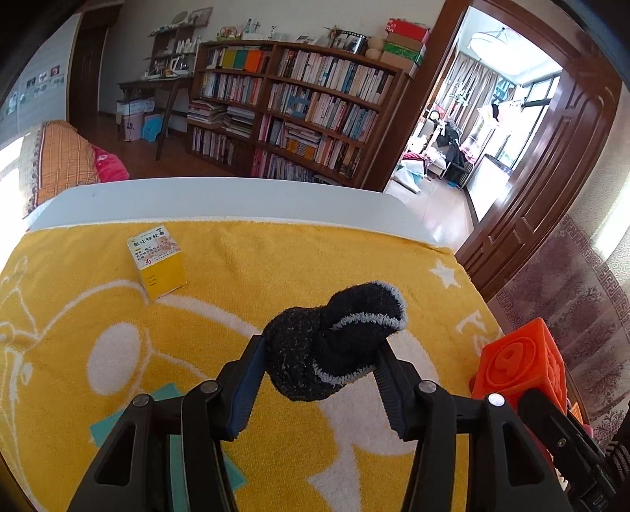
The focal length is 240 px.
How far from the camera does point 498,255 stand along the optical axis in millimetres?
1044

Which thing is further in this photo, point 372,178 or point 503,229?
point 372,178

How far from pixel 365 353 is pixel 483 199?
13.469 feet

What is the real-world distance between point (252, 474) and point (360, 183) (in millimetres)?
1599

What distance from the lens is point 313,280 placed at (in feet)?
0.895

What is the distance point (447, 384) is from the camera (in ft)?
0.716

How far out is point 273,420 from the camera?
0.159m

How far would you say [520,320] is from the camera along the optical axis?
2.182 ft

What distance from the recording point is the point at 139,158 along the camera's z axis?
1592 millimetres

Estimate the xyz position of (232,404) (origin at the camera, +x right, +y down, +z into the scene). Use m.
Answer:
(-0.028, 0.042, 0.068)

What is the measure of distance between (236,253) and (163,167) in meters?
1.978

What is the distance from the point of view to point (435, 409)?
6.2 cm

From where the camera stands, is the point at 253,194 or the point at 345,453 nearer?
the point at 345,453

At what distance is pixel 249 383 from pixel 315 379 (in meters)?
0.030

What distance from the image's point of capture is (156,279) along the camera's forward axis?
7.23 inches

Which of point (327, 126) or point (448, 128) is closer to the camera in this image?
point (327, 126)

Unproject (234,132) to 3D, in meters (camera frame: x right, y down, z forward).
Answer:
(-0.635, -1.096, 1.514)

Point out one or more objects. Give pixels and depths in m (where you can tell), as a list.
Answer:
- bookshelf [299, 114]: 1.295 m
- yellow medicine box [158, 264]: 0.177 m
- black knitted sock [331, 347]: 0.106 m
- white table [236, 197]: 0.361 m
- yellow towel [276, 268]: 0.270 m
- teal block [109, 428]
